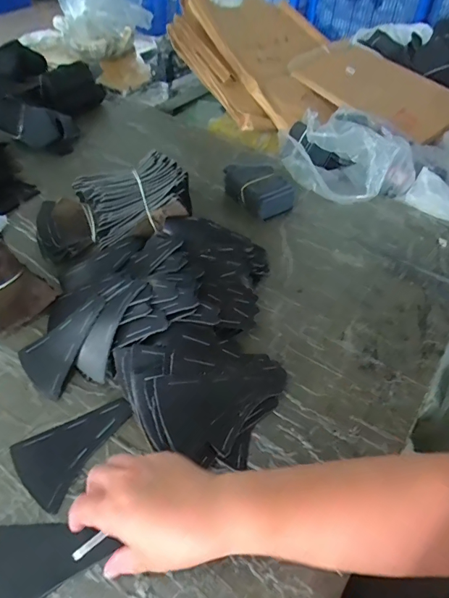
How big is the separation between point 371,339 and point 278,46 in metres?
0.79

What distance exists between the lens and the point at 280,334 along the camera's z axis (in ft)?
1.73

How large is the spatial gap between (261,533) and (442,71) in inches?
44.75

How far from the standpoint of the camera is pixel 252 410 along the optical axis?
17.23 inches

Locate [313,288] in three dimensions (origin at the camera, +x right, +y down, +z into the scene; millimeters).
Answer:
(124, -15, 589)

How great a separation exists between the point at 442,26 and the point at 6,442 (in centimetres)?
130.5

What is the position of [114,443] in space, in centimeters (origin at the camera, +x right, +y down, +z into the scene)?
(-11.3, 14.9, 43.6)

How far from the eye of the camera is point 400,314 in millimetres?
559

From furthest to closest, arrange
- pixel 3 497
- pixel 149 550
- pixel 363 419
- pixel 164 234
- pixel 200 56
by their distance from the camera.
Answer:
pixel 200 56
pixel 164 234
pixel 363 419
pixel 3 497
pixel 149 550

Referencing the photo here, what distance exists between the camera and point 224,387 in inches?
16.86

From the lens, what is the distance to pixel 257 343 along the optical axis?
1.708 feet

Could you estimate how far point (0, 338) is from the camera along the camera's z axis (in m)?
0.52

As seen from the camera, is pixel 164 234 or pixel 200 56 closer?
pixel 164 234

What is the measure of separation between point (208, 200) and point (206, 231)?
159mm

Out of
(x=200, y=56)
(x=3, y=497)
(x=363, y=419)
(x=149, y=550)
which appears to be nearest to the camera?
(x=149, y=550)

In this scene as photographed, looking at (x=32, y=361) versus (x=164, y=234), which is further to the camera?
(x=164, y=234)

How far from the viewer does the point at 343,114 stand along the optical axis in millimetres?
749

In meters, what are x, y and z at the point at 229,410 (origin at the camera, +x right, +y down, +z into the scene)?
(0.005, 0.111, 0.421)

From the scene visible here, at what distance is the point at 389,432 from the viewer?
0.44 m

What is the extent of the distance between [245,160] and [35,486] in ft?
1.92

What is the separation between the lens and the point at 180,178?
60.0 cm

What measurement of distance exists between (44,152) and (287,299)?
21.17 inches

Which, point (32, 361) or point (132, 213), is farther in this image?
point (132, 213)
